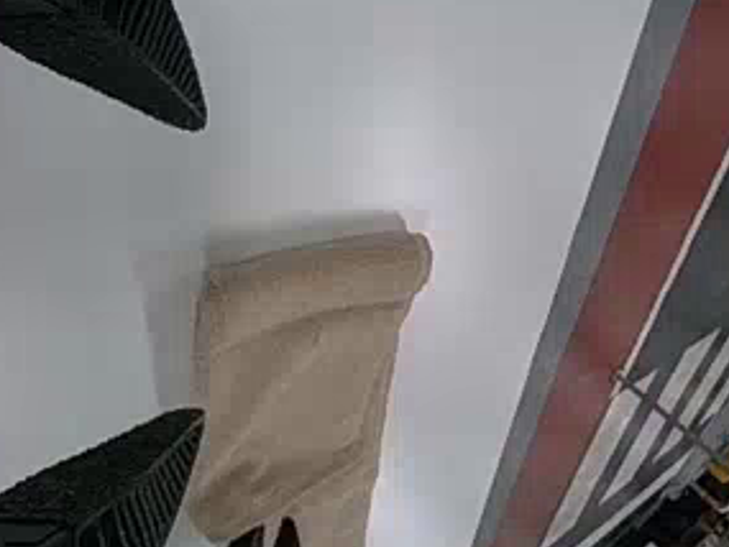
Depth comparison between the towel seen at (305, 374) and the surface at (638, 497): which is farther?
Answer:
the surface at (638, 497)
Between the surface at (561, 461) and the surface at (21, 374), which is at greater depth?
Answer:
the surface at (561, 461)
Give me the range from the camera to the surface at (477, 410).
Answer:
roughly 0.68m
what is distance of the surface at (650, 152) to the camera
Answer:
roughly 2.17m
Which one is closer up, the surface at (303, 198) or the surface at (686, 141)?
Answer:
the surface at (303, 198)
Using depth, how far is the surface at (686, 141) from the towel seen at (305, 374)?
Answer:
roughly 2.45m
